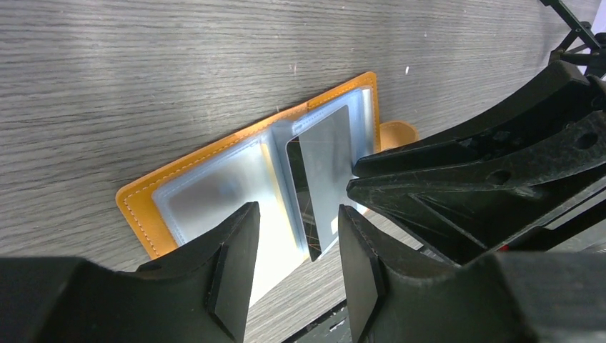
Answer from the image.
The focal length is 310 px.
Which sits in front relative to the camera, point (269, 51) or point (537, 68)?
Point (269, 51) is the nearer one.
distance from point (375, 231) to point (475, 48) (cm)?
The distance is about 25.4 centimeters.
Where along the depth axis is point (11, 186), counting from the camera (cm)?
I'd estimate 10.3 centimeters.
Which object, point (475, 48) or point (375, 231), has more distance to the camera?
Point (475, 48), by depth.
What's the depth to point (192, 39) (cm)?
Roughly 12.4 centimeters from the viewpoint.
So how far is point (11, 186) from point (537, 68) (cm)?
About 52.1 centimeters.
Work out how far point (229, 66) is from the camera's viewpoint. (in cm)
Maybe 13.8 centimeters.
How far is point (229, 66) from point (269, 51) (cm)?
My estimate is 2.2 centimeters.
